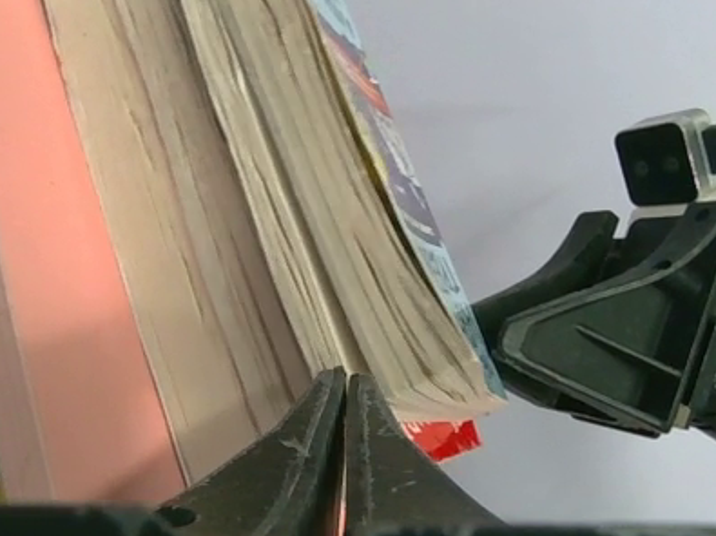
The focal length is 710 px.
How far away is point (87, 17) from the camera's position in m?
0.218

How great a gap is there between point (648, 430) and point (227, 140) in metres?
0.211

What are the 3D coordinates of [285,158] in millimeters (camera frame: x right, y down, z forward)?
(-17, -26, 172)

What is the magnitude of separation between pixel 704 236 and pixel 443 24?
0.463 m

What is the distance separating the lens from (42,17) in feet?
0.741

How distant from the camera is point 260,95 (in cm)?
17.8

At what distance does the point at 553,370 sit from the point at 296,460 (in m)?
0.194

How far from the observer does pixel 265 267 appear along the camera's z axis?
0.582 feet

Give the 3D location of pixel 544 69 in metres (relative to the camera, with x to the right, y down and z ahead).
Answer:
(0.175, -0.186, 0.669)

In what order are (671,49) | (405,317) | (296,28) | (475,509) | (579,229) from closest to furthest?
1. (475,509)
2. (405,317)
3. (296,28)
4. (579,229)
5. (671,49)

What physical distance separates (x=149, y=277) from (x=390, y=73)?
56.1 cm

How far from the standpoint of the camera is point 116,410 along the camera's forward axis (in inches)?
6.97

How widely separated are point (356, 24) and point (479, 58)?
0.128 meters

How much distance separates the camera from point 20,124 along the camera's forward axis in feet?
0.643

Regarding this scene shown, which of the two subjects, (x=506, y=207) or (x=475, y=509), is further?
(x=506, y=207)

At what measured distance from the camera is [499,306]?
0.305 metres

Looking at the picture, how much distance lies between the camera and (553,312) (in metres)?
0.268

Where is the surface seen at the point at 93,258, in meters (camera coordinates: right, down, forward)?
(-0.072, -0.003, 0.195)

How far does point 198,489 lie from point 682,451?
74.9cm

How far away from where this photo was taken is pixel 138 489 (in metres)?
0.171

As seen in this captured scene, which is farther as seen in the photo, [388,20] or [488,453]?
[488,453]

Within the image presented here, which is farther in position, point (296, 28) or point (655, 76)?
point (655, 76)

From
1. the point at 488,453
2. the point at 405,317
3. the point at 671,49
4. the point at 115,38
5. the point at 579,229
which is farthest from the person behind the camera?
the point at 488,453
